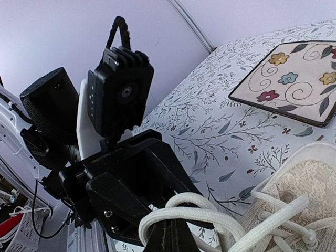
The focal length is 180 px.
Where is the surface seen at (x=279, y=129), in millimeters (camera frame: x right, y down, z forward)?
(155, 6, 219)

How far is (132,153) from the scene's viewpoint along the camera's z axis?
0.14 m

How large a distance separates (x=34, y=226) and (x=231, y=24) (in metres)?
0.95

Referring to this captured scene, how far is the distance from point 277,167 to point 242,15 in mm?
563

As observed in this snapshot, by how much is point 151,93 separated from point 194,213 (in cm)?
67.8

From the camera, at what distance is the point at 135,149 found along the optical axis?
0.14 m

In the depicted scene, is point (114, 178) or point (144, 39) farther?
point (144, 39)

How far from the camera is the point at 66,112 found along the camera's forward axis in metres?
0.16

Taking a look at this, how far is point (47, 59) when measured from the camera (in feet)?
1.73

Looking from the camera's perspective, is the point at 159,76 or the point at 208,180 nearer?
the point at 208,180

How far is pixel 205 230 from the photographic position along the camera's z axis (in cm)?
18.6

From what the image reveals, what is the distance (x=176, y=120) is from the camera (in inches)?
18.03

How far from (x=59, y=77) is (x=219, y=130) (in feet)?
0.86

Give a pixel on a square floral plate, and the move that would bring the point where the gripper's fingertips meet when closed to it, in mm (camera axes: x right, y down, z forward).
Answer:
(294, 79), offset (213, -131, 154)

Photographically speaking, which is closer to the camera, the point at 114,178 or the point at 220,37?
the point at 114,178

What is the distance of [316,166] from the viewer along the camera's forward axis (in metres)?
0.11

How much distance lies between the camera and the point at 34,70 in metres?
0.51

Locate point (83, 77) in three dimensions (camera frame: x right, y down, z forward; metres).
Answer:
(-0.315, -0.174, 0.598)
